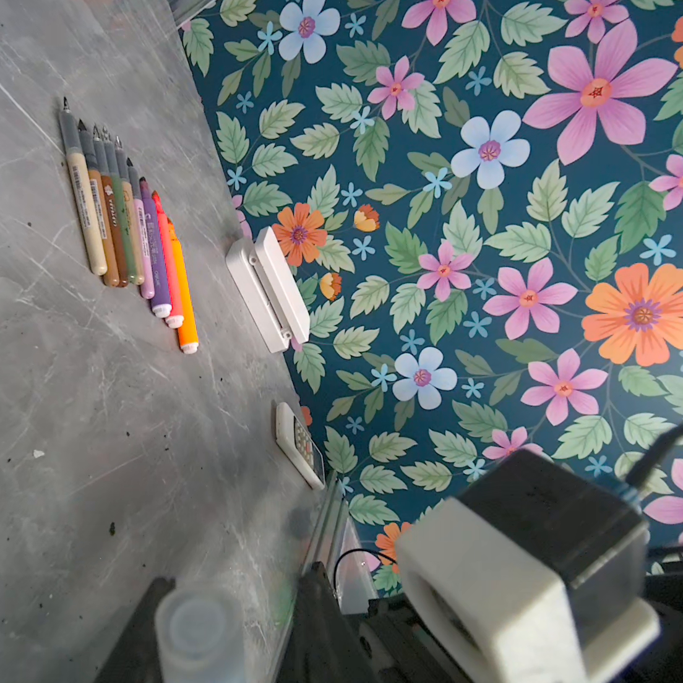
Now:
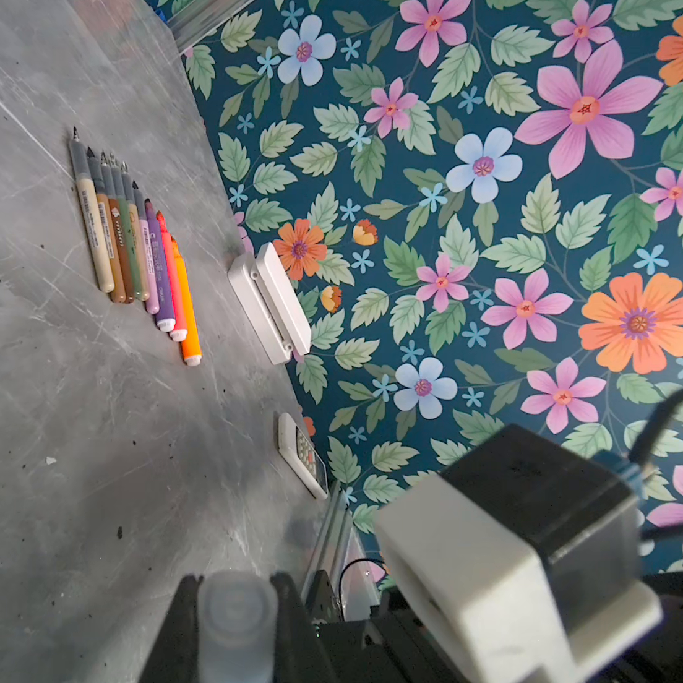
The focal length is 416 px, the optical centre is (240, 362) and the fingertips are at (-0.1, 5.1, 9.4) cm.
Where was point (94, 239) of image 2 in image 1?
[86, 218]
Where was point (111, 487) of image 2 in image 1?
[103, 481]
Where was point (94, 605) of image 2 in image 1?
[85, 606]
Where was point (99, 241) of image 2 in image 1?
[91, 220]
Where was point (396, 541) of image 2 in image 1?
[421, 564]
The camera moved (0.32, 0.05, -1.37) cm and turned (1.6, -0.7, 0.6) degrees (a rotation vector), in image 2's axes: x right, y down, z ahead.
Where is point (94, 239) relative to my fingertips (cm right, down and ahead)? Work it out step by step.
Same point in image 1: (86, 218)
Lens distortion: small
Corrected for the turn = (86, 218) rotated by (-1.6, 0.7, -0.6) degrees = (92, 233)
Shift in y = 233 - 239 = -6 px, too small to triangulate
Estimated depth: about 29.7 cm
Right of the camera: about -10.4 cm
Down from the camera: about -8.2 cm
From the fingertips = (right, down, depth) - fingertips = (-10.4, -8.2, 29.7) - (-0.1, 5.1, 9.4) = (-10.3, -13.3, 20.3) cm
Would the fingertips close on that exact spot? no
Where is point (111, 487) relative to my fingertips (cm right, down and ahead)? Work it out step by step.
Same point in image 1: (103, 481)
Lens distortion: small
Corrected for the turn = (103, 481) rotated by (-1.6, 0.7, -0.6) degrees = (109, 495)
Shift in y = 495 - 487 = 8 px, too small to triangulate
Estimated depth: about 25.1 cm
Right of the camera: about -7.8 cm
Down from the camera: about 7.1 cm
From the fingertips = (right, down, depth) - fingertips = (-7.8, 7.1, 25.1) - (-0.1, 5.1, 9.4) = (-7.7, 2.0, 15.7) cm
Would the fingertips close on that exact spot? no
